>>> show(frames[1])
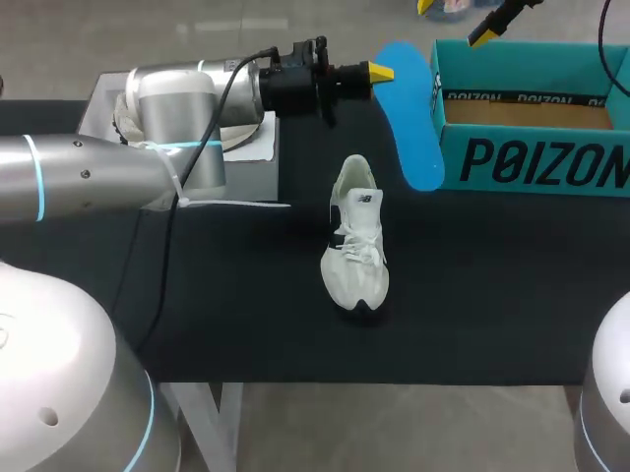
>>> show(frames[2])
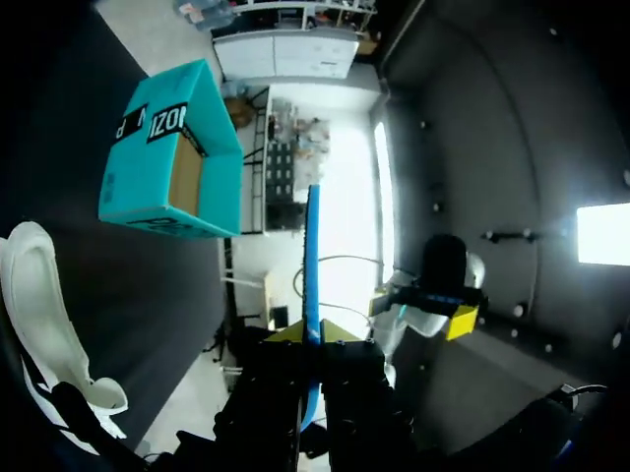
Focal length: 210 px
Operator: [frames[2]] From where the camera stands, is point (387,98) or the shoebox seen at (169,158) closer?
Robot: Closer: the shoebox seen at (169,158)
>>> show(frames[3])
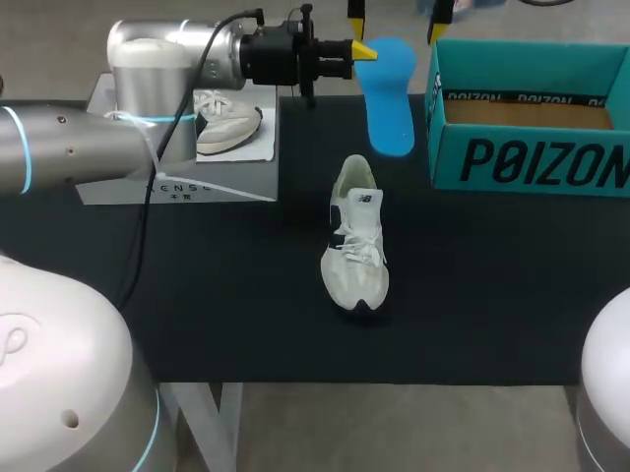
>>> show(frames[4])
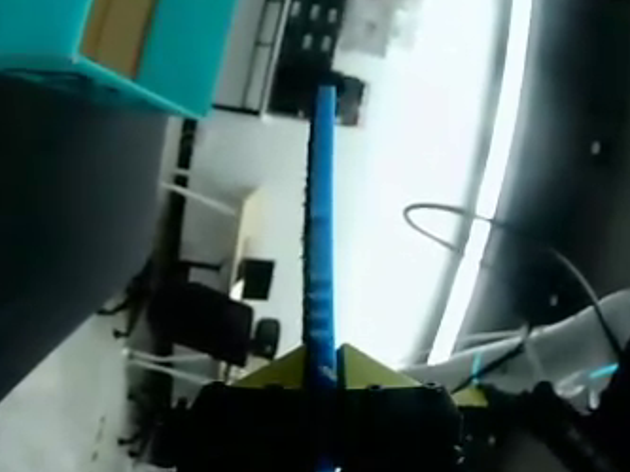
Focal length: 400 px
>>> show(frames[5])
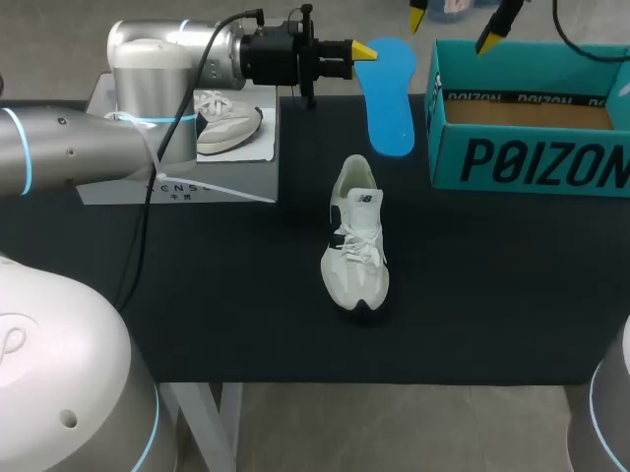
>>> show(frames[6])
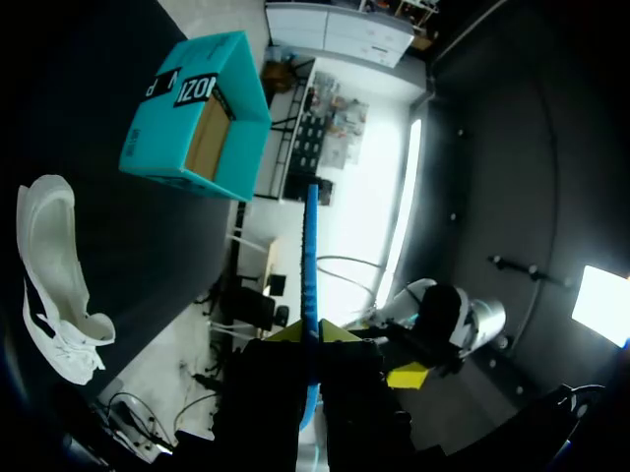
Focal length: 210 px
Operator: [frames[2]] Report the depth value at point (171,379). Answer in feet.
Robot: About 1.1 ft.
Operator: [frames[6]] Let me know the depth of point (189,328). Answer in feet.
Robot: Point (189,328) sits about 6.2 ft away.
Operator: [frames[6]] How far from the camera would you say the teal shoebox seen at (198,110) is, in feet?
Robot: 0.7 ft from the camera.
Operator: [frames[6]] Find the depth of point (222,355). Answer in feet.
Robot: Around 9.1 ft.
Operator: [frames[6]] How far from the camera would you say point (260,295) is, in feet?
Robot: 7.2 ft from the camera.
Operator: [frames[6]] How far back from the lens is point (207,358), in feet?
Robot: Somewhere near 7.9 ft.
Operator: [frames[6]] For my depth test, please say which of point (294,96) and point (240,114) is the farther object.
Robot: Point (294,96) is deeper.
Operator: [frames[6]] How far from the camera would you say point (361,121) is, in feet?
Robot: 9.6 ft from the camera.
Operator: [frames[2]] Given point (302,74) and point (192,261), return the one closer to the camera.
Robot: Point (192,261), I think.
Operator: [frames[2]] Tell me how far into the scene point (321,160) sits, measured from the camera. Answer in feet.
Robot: Roughly 10.2 ft from the viewpoint.
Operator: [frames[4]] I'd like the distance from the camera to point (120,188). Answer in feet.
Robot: Roughly 2.2 ft.
